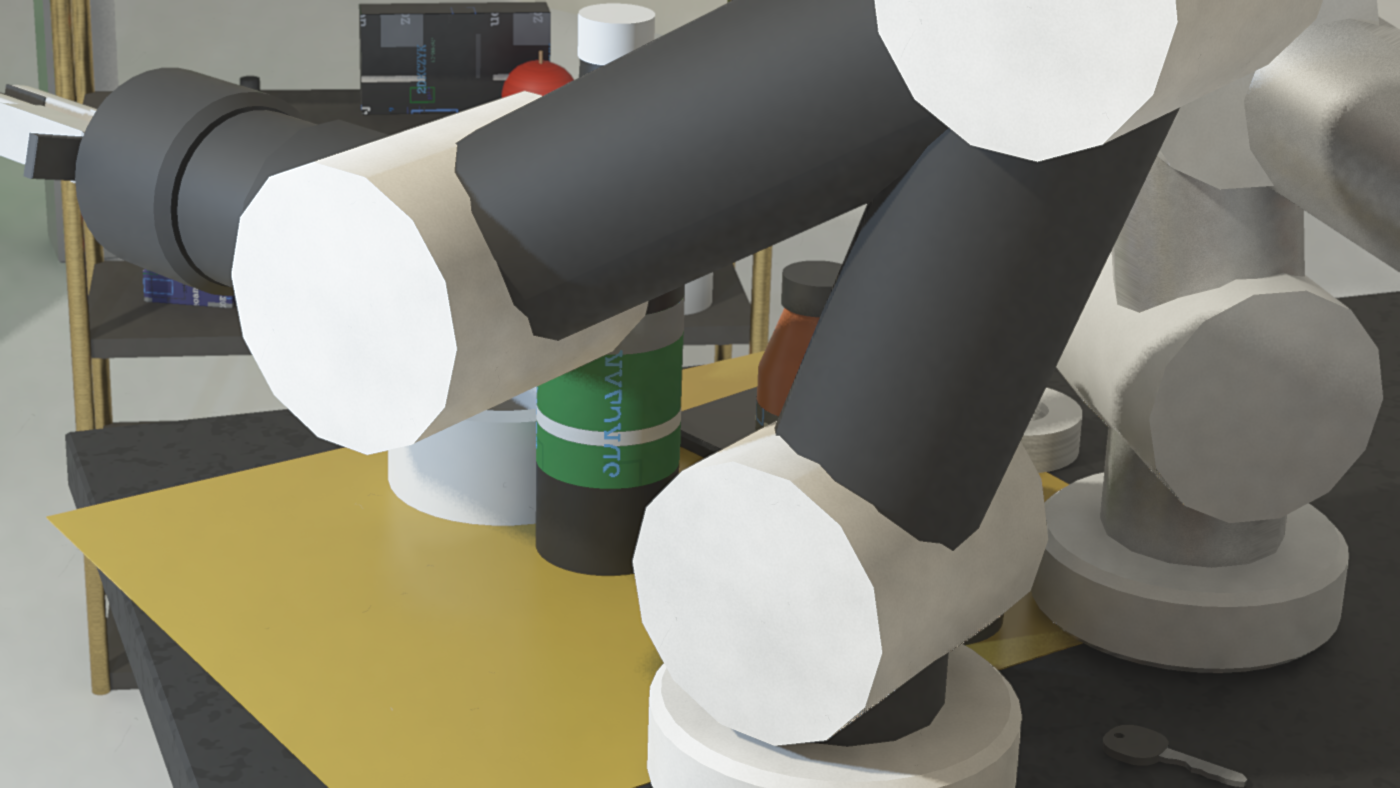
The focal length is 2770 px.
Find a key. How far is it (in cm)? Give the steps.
Location: (1156, 750)
Opposite edges: (1103, 737), (1223, 767)
Apparent size = √((1223 − 1103)² + (767 − 737)²) = 124 px
True size ≈ 4.5 cm
Distance = focal length × true size ÷ apparent size = 2770 × 4.5 ÷ 124 = 100.5 cm
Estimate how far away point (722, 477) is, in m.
0.919
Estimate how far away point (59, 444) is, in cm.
293.1
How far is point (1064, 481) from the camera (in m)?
1.252
